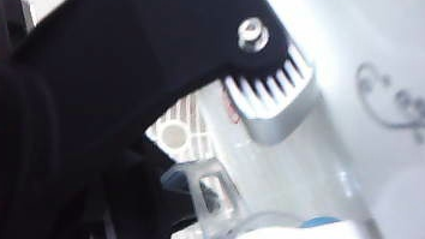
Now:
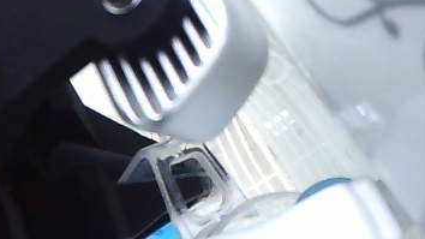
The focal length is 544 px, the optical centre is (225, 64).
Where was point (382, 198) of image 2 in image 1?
out of view
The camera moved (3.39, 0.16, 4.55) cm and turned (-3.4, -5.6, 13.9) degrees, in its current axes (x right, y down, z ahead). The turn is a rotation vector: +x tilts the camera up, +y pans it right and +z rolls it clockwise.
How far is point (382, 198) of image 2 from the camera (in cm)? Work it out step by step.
In image 1: out of view, so can't triangulate
Estimated depth ~ 10.1 cm
